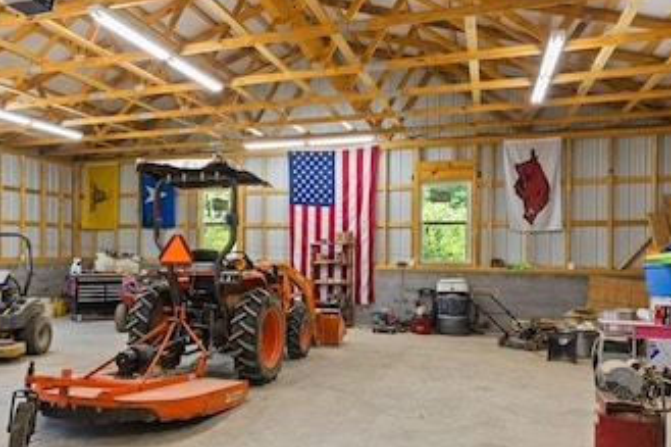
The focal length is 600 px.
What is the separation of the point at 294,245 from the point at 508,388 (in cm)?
706

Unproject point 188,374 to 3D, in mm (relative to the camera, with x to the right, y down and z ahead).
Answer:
(-1386, 1411, 5408)

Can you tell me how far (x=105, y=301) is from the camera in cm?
1229

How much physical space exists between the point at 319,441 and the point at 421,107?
929cm

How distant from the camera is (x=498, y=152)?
12742 mm

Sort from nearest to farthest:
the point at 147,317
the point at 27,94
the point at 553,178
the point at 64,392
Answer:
the point at 64,392
the point at 147,317
the point at 27,94
the point at 553,178

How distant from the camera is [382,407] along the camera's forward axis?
5784mm

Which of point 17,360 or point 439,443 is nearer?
point 439,443

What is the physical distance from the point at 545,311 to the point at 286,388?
7.19 m

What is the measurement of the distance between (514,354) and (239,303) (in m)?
5.05

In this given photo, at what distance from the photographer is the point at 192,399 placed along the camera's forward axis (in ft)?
15.2

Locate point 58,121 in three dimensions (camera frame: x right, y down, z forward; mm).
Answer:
(-5425, -1992, 11090)

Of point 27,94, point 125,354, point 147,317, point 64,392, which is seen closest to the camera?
point 64,392

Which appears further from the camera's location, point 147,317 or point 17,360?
point 17,360

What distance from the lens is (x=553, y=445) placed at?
4.77m

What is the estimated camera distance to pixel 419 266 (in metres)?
12.8

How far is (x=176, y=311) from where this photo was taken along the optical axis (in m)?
5.75

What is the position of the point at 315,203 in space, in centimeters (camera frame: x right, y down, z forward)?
(-52, -43, 1311)

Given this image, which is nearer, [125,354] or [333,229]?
[125,354]

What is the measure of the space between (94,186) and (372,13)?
27.5 feet

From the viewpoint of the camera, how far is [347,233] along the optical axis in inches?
509

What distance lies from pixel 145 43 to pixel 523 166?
326 inches

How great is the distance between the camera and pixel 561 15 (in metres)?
8.26
